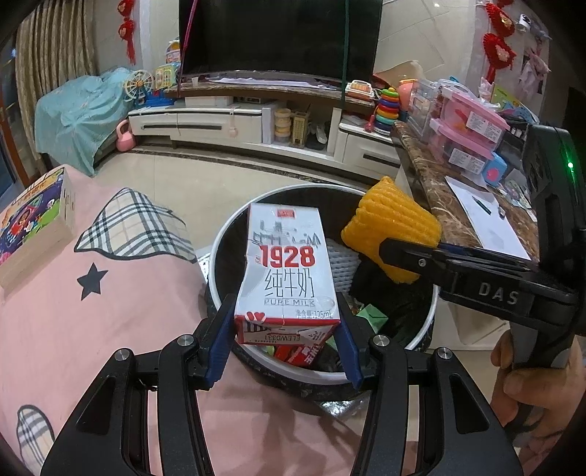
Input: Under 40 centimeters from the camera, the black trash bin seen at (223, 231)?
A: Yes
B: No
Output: A
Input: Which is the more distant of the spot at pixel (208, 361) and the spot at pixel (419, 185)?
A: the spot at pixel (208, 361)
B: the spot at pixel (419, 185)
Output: B
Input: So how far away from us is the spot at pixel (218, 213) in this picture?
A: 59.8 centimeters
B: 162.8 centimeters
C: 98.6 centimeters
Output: C
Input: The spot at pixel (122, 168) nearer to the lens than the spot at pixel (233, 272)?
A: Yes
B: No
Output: B
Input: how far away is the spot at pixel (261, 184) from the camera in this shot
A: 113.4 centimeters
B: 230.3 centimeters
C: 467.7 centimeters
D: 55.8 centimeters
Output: A
